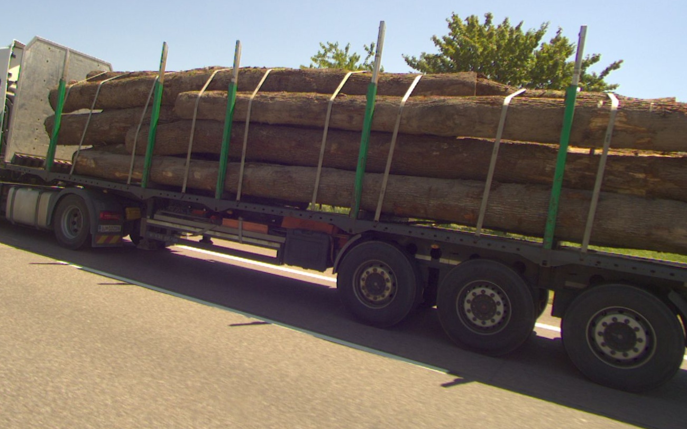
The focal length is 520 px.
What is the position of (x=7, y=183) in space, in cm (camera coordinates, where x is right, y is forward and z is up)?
(-673, 973, 59)

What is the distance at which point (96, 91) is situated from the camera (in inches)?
349

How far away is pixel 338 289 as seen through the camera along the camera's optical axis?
9008 mm

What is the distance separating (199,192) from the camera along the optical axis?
8.07 meters

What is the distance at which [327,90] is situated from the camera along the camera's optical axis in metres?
7.41

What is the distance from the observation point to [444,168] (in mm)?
6432

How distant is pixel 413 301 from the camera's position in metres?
6.54

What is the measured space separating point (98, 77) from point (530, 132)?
28.5 feet

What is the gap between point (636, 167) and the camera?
5.94 metres

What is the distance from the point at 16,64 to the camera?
9.92 metres

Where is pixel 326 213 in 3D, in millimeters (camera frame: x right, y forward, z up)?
(-262, 7359, 13)

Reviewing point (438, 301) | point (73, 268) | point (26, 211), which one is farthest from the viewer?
point (26, 211)

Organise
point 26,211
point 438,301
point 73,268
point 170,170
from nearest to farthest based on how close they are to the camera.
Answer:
1. point 438,301
2. point 73,268
3. point 170,170
4. point 26,211

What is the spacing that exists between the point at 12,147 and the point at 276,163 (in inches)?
221

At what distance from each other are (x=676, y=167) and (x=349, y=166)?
140 inches

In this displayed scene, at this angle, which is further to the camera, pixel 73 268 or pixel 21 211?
pixel 21 211

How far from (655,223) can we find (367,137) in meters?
3.27

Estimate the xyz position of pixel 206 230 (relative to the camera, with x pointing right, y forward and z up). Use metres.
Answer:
(-2.08, 7.75, -0.24)

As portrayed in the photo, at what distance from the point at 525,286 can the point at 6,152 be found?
9782 millimetres

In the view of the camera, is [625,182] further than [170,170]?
No

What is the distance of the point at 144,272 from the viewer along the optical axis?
7.85 metres

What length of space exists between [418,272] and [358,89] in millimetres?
2566
